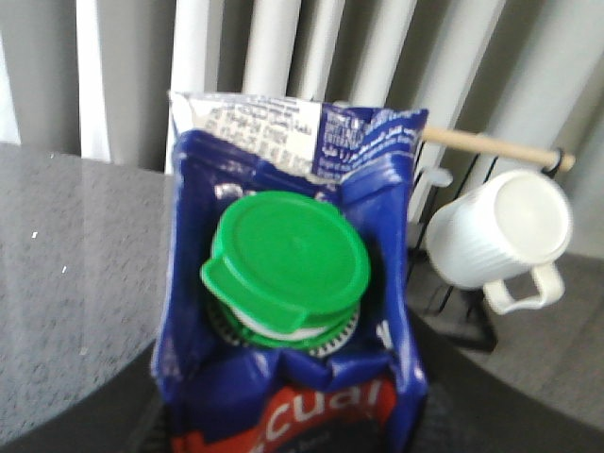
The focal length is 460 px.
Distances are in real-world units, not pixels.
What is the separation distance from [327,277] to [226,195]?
0.028 meters

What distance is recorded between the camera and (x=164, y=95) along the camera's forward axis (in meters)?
0.577

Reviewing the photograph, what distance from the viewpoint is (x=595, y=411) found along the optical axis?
408mm

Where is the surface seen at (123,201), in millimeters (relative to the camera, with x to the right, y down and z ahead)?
(-203, -5, 525)

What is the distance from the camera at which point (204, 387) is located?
0.259ft

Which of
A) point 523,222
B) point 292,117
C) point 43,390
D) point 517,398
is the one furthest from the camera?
point 523,222

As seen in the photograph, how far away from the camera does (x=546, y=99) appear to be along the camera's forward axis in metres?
0.514

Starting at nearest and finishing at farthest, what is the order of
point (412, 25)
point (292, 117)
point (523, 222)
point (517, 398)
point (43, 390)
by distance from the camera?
point (517, 398) → point (292, 117) → point (43, 390) → point (523, 222) → point (412, 25)

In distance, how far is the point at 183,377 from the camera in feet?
0.251

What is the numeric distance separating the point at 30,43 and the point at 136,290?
0.324 meters

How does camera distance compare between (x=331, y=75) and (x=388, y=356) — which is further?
(x=331, y=75)

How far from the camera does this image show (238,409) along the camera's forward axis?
78 mm

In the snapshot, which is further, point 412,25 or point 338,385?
point 412,25

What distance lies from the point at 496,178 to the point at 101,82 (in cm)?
42.5

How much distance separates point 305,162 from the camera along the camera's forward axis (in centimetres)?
10.2

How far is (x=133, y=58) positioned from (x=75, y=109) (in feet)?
0.418

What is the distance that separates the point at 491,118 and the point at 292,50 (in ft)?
0.833

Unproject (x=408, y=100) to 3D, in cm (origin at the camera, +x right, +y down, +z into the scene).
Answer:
(12.5, -12.5, 55.0)

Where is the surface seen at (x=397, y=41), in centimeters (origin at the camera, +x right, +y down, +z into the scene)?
(9.8, -17.0, 48.1)

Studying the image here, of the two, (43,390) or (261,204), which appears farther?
(43,390)

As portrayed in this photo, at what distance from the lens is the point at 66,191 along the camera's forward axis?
52.2 centimetres

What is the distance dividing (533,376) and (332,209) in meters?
0.416

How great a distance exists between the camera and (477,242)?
36.2 centimetres
